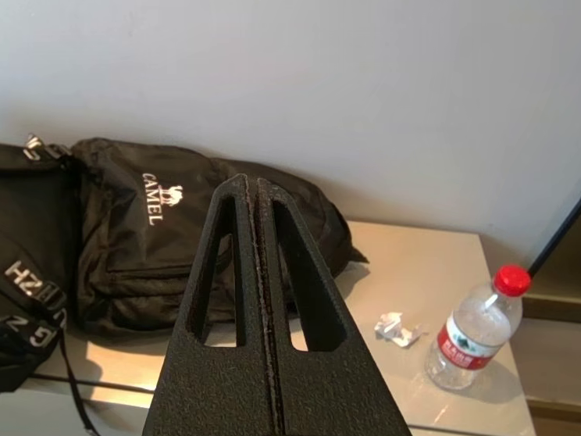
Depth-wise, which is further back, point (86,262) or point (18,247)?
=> point (86,262)
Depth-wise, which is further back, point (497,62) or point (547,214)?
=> point (547,214)
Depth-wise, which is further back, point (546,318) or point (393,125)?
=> point (546,318)
